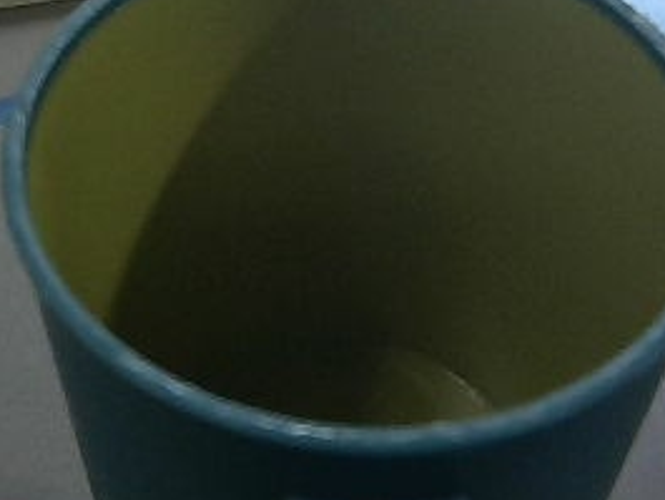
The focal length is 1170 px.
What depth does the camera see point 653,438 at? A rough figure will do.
Approximately 36 centimetres
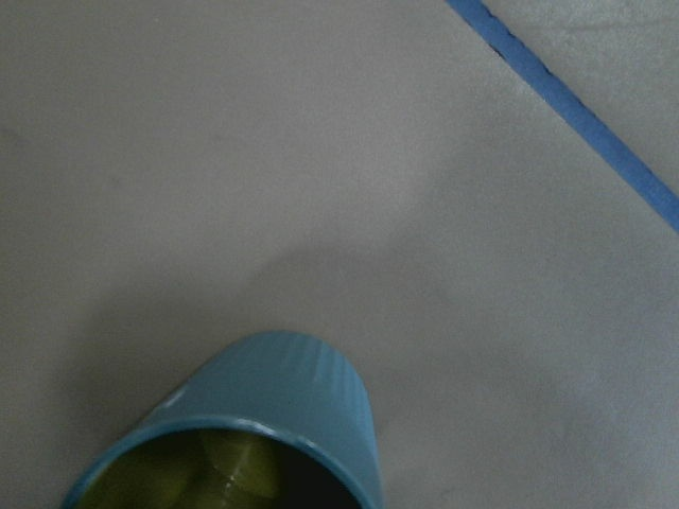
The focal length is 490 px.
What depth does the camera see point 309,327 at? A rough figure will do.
Approximately 21 centimetres
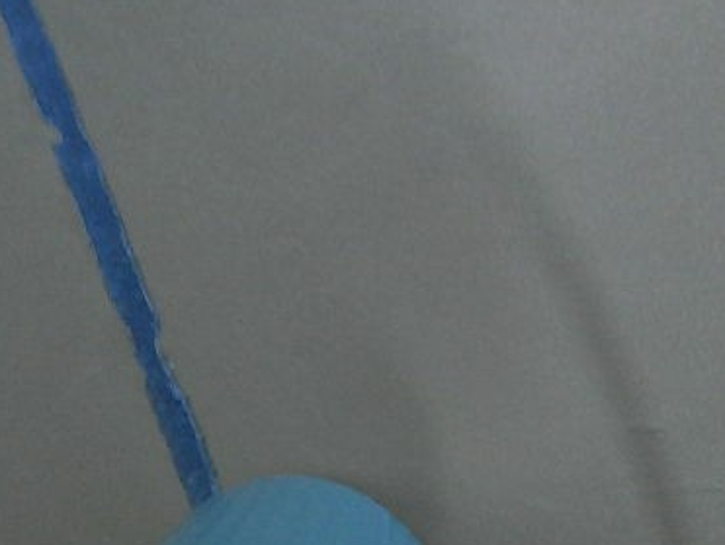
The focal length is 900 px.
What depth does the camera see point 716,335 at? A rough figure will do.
Approximately 22 centimetres
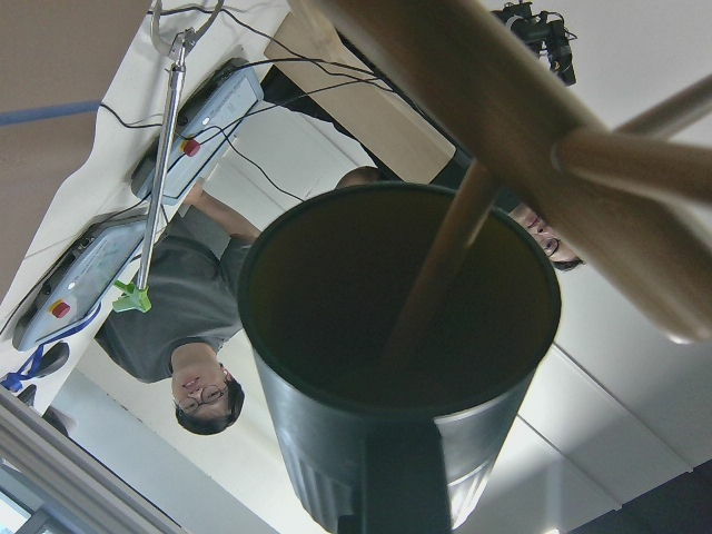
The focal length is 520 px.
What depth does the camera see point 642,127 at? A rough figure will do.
Approximately 12 centimetres
